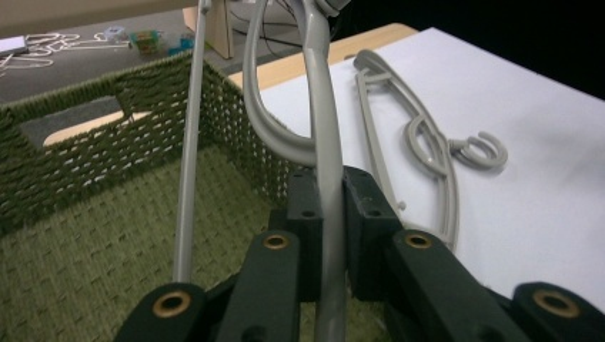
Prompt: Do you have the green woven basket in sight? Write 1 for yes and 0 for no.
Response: 1

